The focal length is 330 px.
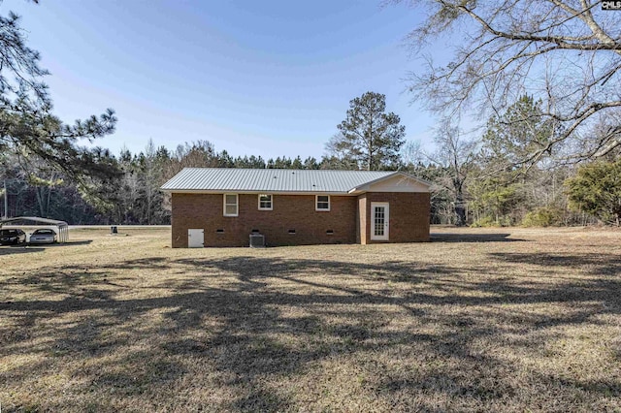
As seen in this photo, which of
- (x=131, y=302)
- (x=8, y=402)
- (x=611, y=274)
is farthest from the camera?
(x=611, y=274)

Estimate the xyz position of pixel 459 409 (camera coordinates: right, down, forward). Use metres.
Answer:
(1.21, 1.65, 2.70)

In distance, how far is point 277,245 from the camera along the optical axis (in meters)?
17.0

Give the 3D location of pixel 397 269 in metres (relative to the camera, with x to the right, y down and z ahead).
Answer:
(2.26, 1.63, 8.66)

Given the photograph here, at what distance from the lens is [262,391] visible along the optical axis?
2.99 metres

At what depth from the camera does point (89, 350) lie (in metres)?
3.93

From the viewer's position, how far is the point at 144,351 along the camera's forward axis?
3.88 meters

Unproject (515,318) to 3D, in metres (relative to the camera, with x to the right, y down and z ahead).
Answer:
(2.94, 1.60, 4.76)

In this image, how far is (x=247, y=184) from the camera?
690 inches

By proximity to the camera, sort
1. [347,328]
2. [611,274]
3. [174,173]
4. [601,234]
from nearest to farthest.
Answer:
[347,328] < [611,274] < [601,234] < [174,173]

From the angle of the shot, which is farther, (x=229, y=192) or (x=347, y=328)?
(x=229, y=192)

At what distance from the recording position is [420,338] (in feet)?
13.5

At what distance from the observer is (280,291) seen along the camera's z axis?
6621 mm

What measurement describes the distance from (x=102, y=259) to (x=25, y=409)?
1108 centimetres

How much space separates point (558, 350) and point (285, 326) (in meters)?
3.24

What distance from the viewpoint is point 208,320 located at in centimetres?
493

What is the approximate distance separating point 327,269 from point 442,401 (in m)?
6.17

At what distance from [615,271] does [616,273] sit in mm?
230

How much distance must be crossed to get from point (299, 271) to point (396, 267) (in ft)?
8.62

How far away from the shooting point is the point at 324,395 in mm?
2930

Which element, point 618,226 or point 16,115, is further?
point 618,226

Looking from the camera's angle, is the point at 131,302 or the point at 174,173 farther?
the point at 174,173

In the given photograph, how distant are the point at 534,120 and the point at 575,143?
1252 millimetres
